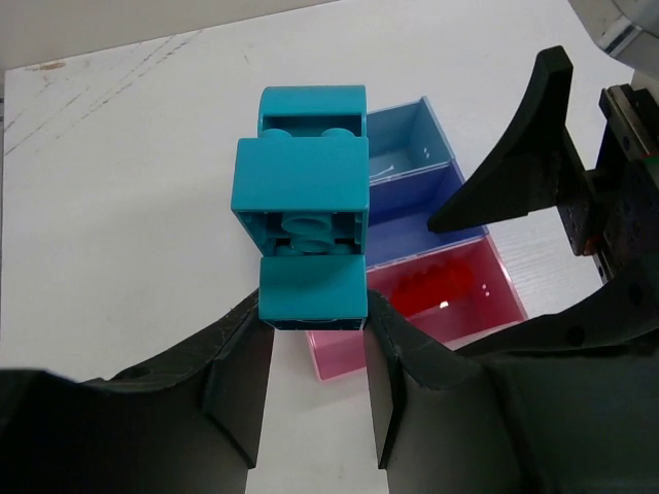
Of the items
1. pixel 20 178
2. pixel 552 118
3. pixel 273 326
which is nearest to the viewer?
pixel 273 326

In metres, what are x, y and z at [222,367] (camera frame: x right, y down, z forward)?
(-0.023, 0.024, 0.083)

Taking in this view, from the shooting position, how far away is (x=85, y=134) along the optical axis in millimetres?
459

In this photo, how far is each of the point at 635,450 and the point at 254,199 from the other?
8.0 cm

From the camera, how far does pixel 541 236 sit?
0.408 metres

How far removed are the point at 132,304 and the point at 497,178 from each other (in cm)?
34.2

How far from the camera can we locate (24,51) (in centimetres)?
48.1

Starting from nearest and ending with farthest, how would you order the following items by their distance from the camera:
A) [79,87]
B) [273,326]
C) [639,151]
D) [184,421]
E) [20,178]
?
[184,421]
[273,326]
[639,151]
[20,178]
[79,87]

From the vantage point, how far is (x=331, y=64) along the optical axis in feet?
1.611

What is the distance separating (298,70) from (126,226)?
27.0 centimetres

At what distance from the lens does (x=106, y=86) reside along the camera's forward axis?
483 millimetres

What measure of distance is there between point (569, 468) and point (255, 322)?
0.096 m

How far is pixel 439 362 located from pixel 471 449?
35mm

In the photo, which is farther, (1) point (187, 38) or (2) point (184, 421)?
(1) point (187, 38)

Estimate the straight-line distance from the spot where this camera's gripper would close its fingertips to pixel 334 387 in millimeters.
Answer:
234

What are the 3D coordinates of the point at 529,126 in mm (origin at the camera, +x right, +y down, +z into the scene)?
(101, -65, 204)

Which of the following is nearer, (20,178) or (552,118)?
(552,118)

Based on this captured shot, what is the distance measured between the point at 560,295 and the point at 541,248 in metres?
0.050

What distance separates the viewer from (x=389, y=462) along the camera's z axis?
86mm

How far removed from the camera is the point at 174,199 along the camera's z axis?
42.8cm

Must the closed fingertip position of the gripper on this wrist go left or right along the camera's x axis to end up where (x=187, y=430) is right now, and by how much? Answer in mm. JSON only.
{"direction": "left", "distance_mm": 17}

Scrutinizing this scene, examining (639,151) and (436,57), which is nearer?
(639,151)

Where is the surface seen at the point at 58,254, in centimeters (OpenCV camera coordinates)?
(-28.0, 0.2, 40.7)

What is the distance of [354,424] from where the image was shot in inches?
13.72

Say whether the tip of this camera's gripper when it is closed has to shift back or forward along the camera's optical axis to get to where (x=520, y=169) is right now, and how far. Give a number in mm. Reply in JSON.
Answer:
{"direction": "forward", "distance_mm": 77}

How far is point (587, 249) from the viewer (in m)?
0.218

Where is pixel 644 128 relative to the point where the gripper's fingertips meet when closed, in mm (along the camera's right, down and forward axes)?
(130, -66, 9)
